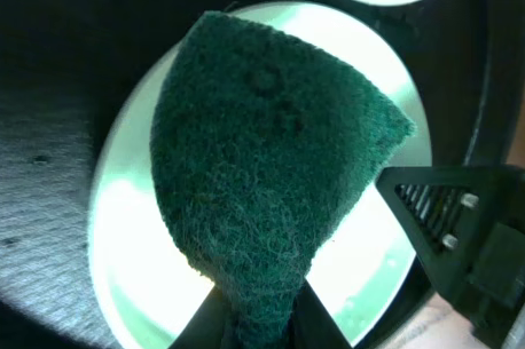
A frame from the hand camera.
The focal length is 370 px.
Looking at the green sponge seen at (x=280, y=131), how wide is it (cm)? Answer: Looks like 4.4 cm.
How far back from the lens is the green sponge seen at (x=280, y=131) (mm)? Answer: About 77 mm.
